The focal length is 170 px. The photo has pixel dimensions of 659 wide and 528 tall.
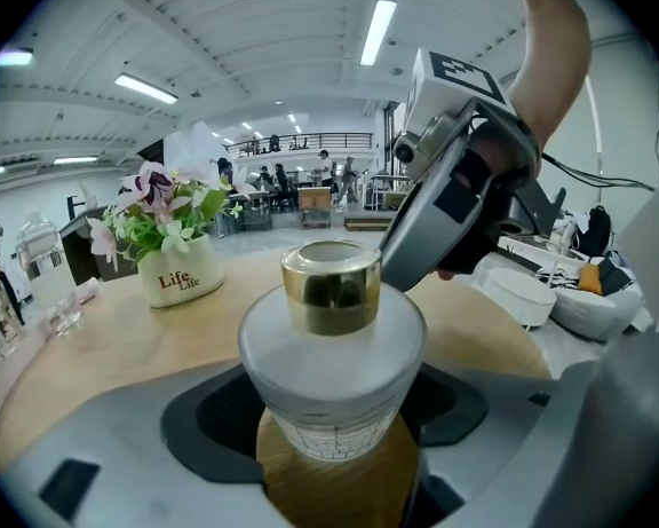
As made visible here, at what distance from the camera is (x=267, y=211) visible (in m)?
3.291

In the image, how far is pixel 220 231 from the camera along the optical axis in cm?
315.5

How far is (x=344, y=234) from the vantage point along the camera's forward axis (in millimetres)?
2720

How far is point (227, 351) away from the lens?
0.124 metres

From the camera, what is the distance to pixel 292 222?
344.7 cm

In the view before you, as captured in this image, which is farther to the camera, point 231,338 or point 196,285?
point 196,285

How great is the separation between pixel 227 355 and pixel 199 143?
5.479 metres

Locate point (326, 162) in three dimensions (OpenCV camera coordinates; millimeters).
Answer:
(-76, -2751, 4311)

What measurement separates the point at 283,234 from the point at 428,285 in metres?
2.826

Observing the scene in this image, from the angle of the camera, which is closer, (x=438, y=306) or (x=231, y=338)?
(x=231, y=338)

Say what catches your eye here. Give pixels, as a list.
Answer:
- small container (331, 355)

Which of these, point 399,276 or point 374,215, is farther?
point 374,215

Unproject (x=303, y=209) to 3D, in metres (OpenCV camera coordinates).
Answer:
(-0.460, -0.990, 3.026)

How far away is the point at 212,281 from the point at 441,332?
28.1 centimetres

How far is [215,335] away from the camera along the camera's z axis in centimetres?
14.1

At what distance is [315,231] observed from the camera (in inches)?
114.76

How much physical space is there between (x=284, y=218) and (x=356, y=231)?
5.055ft

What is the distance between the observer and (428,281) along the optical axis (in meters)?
0.242
